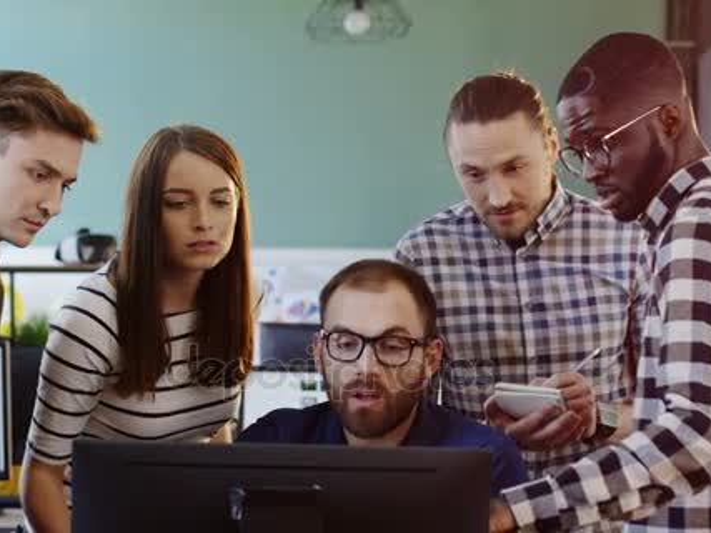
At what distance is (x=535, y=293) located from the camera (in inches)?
80.7

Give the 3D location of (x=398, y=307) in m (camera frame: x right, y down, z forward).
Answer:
(0.06, 0.06, 1.83)

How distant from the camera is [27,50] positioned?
20.8ft

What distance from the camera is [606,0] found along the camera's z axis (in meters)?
6.00

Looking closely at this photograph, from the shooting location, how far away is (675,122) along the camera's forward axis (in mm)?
1452

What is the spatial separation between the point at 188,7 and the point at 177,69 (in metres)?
0.32

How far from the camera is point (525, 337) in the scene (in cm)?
204

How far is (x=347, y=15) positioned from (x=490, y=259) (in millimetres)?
4046

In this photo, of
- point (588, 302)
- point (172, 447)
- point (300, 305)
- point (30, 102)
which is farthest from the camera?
point (300, 305)

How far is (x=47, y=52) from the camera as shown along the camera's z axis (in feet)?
20.7

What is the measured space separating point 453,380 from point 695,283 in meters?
0.74

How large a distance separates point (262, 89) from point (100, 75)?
2.77 feet

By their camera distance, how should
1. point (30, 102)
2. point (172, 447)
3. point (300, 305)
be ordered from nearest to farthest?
point (172, 447) → point (30, 102) → point (300, 305)

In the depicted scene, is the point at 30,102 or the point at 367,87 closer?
the point at 30,102

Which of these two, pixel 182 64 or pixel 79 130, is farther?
pixel 182 64

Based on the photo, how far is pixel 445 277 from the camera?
6.77 ft

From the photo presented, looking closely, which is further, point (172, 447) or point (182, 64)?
point (182, 64)

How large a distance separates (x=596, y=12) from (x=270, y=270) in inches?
79.5

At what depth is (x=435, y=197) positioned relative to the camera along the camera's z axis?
602 cm

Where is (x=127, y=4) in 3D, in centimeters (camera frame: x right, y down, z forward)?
(-116, -134, 626)

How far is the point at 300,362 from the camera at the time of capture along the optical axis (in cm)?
317

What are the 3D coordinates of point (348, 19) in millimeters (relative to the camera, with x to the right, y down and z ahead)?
(-31, -1157, 5758)

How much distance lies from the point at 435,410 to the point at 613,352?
1.16 feet
